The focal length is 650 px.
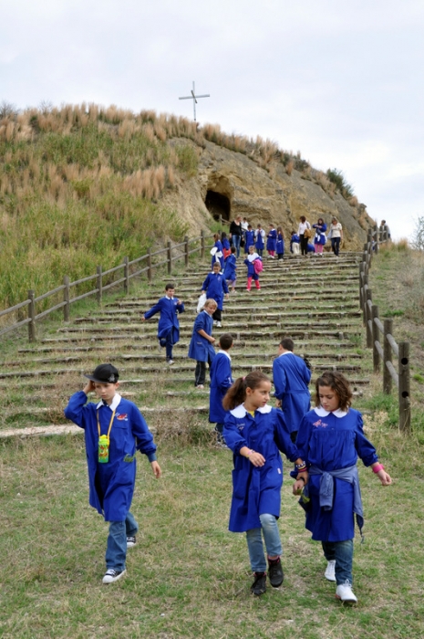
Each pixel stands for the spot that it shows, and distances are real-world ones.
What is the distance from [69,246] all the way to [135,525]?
1517cm

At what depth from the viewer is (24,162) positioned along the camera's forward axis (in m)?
26.1

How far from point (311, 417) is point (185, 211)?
22730 mm

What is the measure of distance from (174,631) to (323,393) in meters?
1.70

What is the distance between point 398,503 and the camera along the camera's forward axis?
592cm

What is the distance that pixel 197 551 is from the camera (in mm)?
5020

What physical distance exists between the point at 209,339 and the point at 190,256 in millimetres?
14302

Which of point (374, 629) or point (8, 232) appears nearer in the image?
point (374, 629)

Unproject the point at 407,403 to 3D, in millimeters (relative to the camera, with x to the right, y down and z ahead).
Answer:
(2251, 973, 7469)

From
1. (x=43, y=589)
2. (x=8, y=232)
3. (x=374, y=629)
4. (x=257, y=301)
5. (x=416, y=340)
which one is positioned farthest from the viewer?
(x=8, y=232)

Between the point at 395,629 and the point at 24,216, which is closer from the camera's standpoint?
the point at 395,629

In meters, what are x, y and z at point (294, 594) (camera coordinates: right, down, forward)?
(0.54, 1.81, 4.26)

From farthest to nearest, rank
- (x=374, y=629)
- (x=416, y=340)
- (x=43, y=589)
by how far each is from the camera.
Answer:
(x=416, y=340) → (x=43, y=589) → (x=374, y=629)

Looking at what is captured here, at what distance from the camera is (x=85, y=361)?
38.3 feet

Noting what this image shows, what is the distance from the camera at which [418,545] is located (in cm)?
504

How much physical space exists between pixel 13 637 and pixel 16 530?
1.79 metres

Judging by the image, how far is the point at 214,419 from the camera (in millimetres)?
7438

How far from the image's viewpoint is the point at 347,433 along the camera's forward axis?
4180 millimetres

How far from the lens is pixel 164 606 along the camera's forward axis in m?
4.17

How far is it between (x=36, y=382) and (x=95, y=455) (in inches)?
245

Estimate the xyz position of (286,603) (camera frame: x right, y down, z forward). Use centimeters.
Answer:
(48, 181, 414)

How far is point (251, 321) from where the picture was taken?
1426 centimetres

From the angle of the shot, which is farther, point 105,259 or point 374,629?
point 105,259
